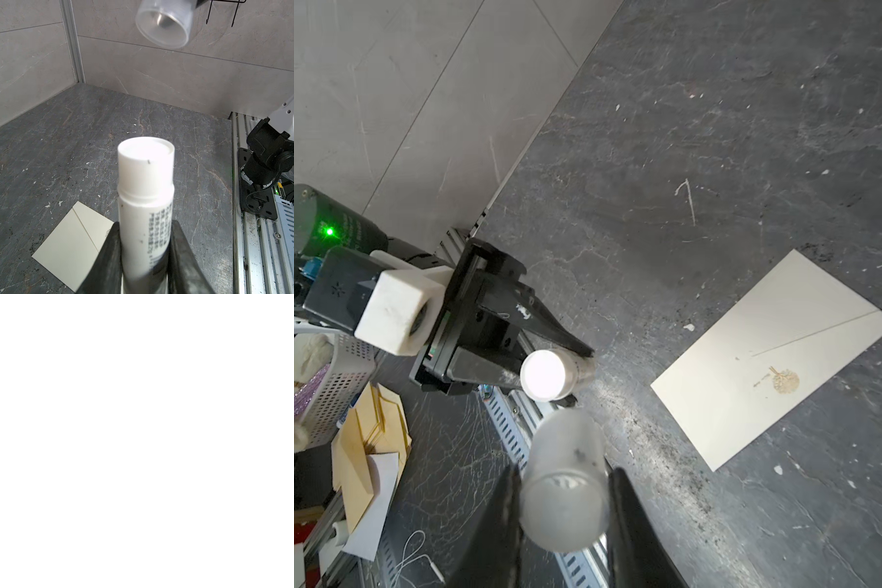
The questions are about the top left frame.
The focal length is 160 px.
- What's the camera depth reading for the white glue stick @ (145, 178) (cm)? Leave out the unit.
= 6.0
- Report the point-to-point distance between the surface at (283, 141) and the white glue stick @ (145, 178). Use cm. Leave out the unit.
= 35.5
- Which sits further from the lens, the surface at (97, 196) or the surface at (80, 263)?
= surface at (97, 196)
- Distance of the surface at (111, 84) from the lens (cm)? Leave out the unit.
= 79.4
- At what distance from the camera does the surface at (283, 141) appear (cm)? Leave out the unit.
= 30.6
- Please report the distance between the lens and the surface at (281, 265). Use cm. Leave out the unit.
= 30.1
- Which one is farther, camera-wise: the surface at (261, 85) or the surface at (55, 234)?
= surface at (261, 85)
